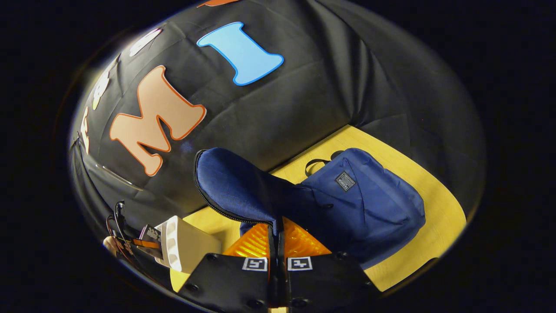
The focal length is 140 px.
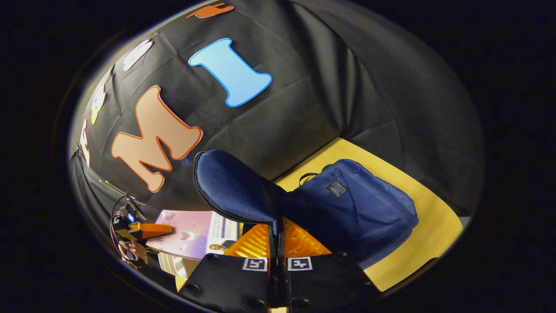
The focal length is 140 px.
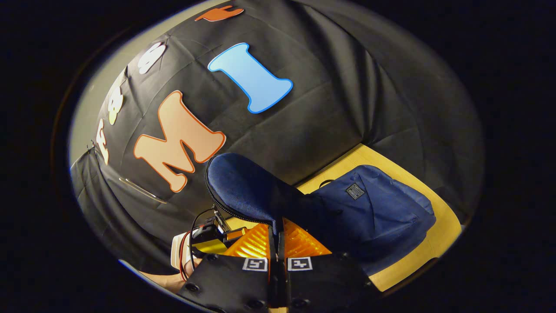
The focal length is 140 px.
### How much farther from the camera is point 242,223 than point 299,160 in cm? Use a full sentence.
From the camera, point 242,223 is more distant than point 299,160 by 9.6 cm.

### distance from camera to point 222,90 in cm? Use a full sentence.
From where the picture was taken, point 222,90 is about 35.8 cm away.

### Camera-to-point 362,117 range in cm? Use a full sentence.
Relative to the camera, point 362,117 sits at a depth of 40.7 cm.

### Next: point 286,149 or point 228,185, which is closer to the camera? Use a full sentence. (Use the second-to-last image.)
Weighing point 286,149 against point 228,185 for camera distance, the nearer is point 228,185.

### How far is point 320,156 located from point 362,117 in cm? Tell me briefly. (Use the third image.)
Straight-line distance, point 320,156 to point 362,117: 22.7 cm.

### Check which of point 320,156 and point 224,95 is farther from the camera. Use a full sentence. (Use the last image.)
Of point 320,156 and point 224,95, the one sitting further away is point 320,156.

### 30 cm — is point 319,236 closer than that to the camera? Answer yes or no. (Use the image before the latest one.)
yes

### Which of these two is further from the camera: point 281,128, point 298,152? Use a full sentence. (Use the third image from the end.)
Ranking point 281,128 and point 298,152 by depth, the farther comes out as point 298,152.

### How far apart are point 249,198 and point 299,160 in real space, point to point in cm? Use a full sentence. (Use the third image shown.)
Between point 249,198 and point 299,160, the distance is 36.3 cm.

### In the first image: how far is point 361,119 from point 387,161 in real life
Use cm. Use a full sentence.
The 3D distance between point 387,161 and point 361,119 comes to 25.4 cm.

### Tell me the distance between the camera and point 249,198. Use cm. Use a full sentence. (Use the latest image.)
Point 249,198 has a depth from the camera of 12.6 cm.

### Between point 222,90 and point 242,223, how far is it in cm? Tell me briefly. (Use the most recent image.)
Straight-line distance, point 242,223 to point 222,90: 61.2 cm.

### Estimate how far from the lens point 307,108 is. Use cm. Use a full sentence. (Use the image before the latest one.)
Seen from the camera, point 307,108 lies at a depth of 41.7 cm.

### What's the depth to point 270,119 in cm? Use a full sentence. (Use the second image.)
From the lens, point 270,119 is about 40.6 cm away.

